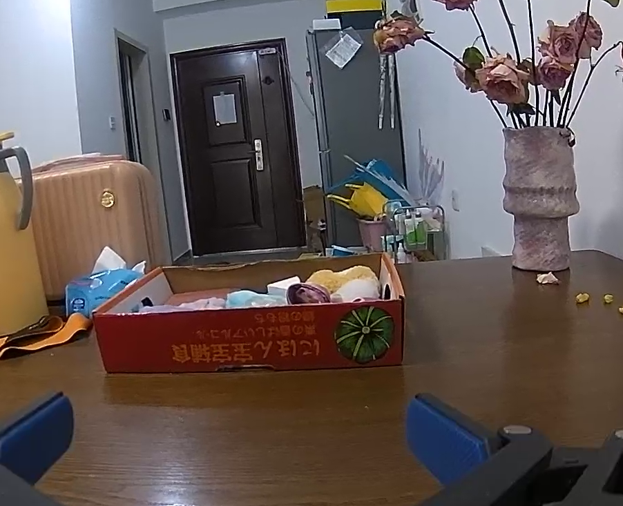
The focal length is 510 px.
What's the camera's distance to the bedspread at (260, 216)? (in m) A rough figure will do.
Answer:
Bedspread not visible.
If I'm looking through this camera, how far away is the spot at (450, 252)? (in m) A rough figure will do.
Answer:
About 2.3 m.
